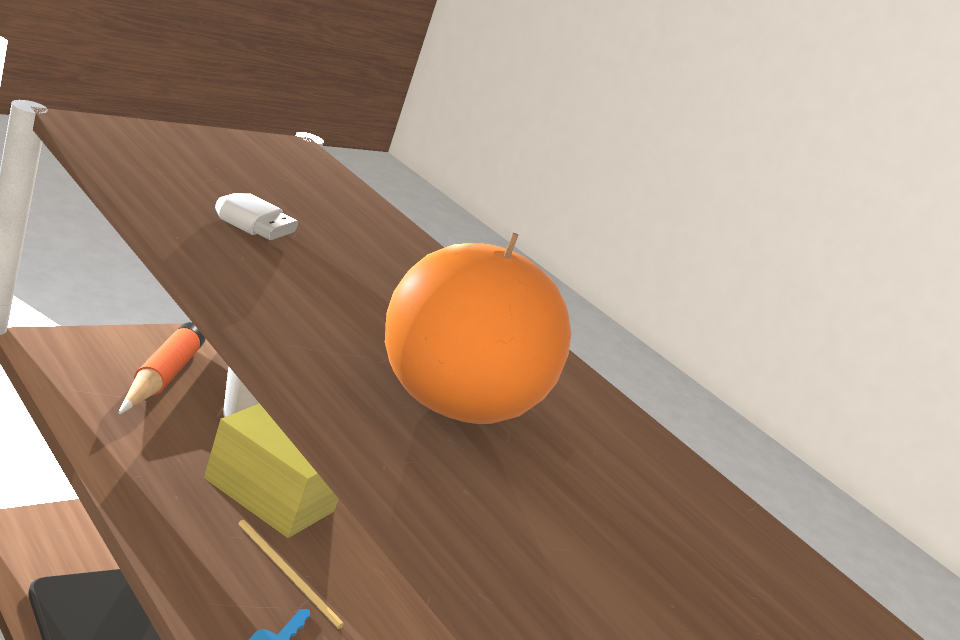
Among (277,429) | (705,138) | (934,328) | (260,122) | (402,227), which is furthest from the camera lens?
(260,122)

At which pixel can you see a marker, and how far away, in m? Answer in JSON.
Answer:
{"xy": [164, 365], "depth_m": 0.646}

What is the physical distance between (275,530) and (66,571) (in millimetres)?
205

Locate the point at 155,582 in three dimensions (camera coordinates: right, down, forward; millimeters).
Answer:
(-152, 123, 508)

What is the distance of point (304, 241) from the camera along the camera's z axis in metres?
0.559

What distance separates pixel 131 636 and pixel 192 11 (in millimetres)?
3624

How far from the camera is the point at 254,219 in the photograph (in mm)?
537

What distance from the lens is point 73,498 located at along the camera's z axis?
2.540ft

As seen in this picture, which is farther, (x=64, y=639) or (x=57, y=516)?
(x=57, y=516)

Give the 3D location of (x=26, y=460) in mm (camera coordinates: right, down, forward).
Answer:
(-331, 103, 794)

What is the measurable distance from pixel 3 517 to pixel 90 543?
0.059 m

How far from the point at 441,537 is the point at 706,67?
345.5cm

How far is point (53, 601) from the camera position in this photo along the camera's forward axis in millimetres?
657

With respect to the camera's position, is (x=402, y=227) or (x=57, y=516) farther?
(x=57, y=516)

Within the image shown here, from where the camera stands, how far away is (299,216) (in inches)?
23.13

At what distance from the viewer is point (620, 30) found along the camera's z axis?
152.38 inches

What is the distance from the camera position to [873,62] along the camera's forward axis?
3.189 m

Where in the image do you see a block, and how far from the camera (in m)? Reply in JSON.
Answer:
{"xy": [267, 472], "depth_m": 0.568}

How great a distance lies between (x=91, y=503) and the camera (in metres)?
0.546
